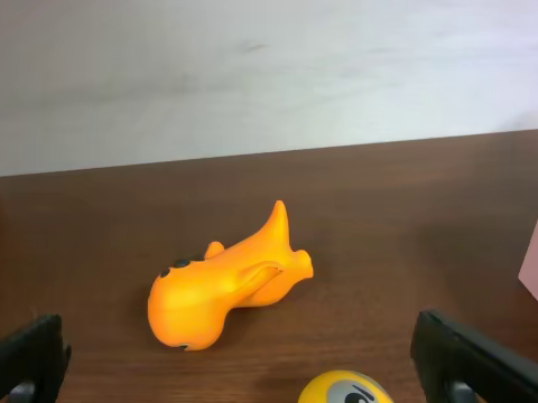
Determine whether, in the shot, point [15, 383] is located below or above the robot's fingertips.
below

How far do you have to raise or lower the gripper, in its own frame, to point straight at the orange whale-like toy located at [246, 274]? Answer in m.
down: 0.102 m

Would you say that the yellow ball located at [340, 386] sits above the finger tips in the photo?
no

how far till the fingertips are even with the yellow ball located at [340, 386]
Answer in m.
~0.060 m

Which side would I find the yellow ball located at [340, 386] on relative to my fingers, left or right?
right

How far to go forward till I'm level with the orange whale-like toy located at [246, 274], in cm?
~15.8 cm

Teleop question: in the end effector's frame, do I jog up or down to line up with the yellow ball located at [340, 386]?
down

